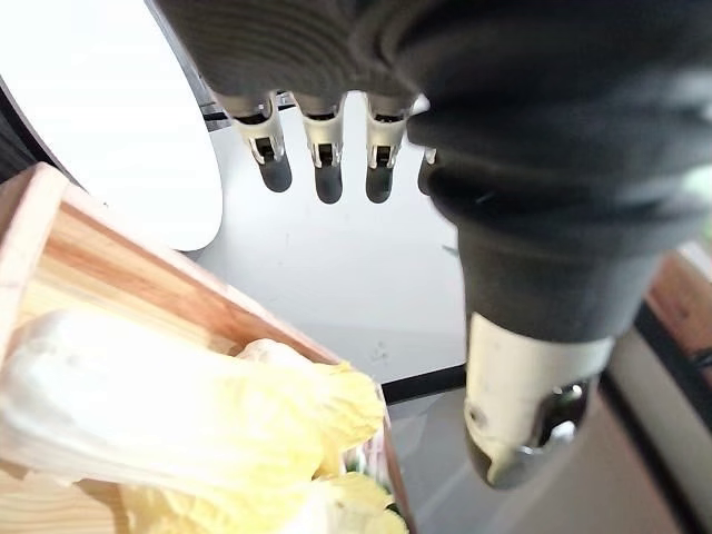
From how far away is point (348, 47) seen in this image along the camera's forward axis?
0.067 metres

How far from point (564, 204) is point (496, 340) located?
4.0 cm

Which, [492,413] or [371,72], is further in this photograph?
[492,413]

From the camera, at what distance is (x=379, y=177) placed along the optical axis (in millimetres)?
184

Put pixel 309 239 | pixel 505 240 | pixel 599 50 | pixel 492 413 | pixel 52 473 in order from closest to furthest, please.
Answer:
pixel 599 50, pixel 505 240, pixel 492 413, pixel 52 473, pixel 309 239

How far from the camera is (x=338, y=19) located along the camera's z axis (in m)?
0.061

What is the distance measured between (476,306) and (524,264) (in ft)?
0.062

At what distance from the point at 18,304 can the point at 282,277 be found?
0.723 m

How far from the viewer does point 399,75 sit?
0.207ft

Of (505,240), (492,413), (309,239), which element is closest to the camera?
(505,240)

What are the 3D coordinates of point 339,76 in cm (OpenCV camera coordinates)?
(-0.6, -4.6, 7.7)

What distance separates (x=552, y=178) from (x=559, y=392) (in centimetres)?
5.9

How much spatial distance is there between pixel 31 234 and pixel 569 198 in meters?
0.200

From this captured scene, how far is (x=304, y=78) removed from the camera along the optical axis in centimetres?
8.1

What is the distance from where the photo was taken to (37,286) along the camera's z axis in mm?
199

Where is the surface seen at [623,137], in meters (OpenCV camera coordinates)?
(0.037, -0.020, 0.048)

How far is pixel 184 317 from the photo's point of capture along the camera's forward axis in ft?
0.985

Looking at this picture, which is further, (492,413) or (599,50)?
(492,413)

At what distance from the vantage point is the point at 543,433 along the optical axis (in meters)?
0.099

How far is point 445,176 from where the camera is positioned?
0.229 ft

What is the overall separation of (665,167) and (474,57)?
3.3cm

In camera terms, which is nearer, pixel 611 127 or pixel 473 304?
pixel 611 127

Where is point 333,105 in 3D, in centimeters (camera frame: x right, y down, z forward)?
(-1.3, -7.0, 13.8)
